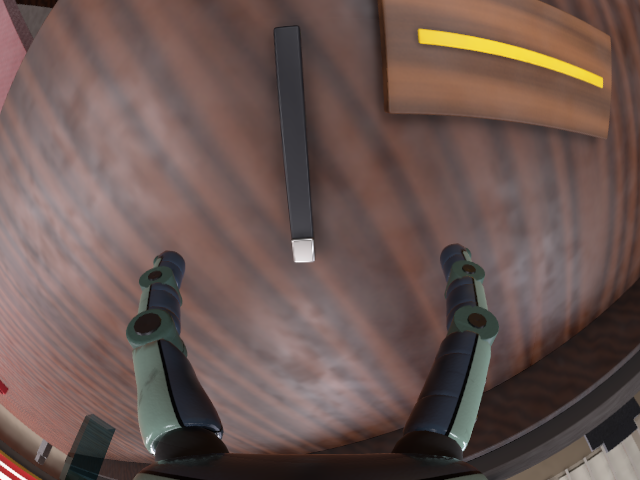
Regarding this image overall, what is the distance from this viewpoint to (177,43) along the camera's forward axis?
14.0 centimetres

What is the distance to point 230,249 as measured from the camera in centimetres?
21.5

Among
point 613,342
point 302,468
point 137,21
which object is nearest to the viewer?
point 302,468

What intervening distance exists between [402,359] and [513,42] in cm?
31.0

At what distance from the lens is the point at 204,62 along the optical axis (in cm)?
14.9

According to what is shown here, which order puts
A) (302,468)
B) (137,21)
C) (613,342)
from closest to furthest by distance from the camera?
1. (302,468)
2. (137,21)
3. (613,342)

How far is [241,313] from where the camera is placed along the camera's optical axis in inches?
9.76

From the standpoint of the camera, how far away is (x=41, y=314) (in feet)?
0.88

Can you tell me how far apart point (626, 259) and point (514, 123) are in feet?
1.04

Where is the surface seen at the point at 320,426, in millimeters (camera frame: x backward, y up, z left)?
(-365, -281, -1)

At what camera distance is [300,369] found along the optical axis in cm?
28.9

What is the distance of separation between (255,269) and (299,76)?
148 mm

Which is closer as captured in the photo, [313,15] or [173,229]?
[313,15]

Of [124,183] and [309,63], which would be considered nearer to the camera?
[309,63]

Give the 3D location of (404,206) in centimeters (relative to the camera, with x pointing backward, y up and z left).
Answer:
(-20.0, 2.4, -6.1)

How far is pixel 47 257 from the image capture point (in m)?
0.22

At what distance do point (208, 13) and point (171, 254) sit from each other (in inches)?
6.24

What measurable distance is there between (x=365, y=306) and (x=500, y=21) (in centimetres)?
25.0

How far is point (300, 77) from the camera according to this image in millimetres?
149

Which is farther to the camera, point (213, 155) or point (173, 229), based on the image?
point (173, 229)

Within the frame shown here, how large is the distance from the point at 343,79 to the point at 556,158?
0.19m

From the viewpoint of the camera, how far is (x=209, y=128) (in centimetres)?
17.0

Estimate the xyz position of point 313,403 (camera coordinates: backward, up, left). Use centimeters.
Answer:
(-32.8, -21.3, 0.8)
